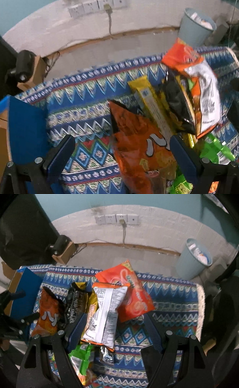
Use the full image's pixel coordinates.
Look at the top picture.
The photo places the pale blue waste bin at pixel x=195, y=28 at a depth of 20 in.
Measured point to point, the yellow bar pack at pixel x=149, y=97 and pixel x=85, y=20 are 26 in apart.
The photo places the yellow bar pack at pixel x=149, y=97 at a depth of 8 in.
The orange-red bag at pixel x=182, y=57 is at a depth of 9 in.
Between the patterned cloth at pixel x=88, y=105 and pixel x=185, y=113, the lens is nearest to pixel x=185, y=113.
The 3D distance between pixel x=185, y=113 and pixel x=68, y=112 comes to 9 in.
